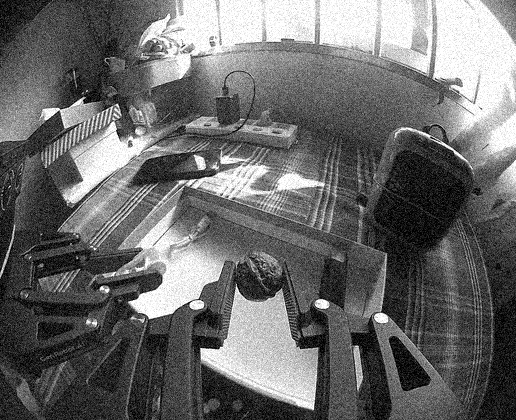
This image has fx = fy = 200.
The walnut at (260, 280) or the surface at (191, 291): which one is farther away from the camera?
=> The surface at (191, 291).
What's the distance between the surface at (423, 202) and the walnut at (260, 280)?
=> 187 millimeters.
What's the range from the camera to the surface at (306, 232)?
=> 189 millimeters.
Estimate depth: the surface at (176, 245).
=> 202 millimeters.
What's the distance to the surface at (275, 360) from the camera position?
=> 130 millimeters.
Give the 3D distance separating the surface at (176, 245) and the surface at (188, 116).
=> 526 millimeters.
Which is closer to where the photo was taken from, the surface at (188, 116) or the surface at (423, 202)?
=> The surface at (423, 202).
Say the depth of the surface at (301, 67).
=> 363 millimeters.
